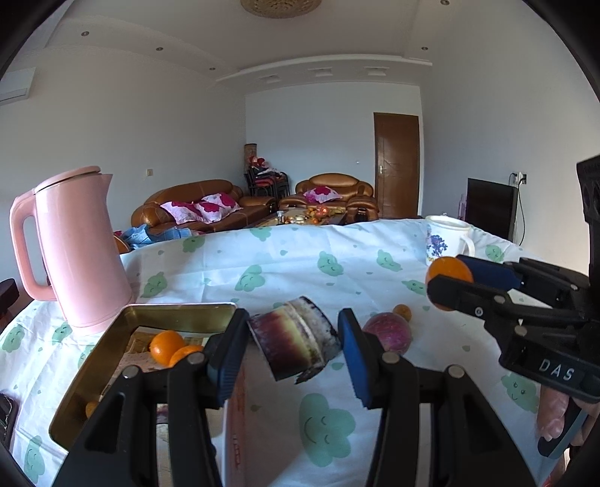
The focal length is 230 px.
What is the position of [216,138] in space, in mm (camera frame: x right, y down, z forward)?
(-1340, -2062, 3456)

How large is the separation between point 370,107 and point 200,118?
3.064m

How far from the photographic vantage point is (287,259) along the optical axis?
42.1 cm

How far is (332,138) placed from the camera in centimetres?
390.5

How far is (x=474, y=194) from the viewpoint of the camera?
4.831 ft

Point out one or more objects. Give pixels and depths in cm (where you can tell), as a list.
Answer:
- small orange fruit [402, 311]
- purple fruit [388, 331]: 18.9 cm
- open tin box [124, 330]: 20.8 cm
- pink kettle [78, 247]

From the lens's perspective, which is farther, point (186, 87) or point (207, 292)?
point (186, 87)

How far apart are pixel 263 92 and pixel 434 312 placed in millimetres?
5111

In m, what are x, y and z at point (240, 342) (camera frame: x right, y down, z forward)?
(-0.024, 0.039, 0.096)

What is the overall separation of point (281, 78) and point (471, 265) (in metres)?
4.681

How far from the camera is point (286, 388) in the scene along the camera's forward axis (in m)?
0.183

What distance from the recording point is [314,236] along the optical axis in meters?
0.446

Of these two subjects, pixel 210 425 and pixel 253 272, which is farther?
pixel 253 272

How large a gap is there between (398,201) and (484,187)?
108.82 inches

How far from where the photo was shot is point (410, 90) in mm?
3118

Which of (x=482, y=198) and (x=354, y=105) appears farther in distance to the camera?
(x=354, y=105)

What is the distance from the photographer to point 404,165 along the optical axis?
146.60 inches

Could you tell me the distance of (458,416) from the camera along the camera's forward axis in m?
0.041
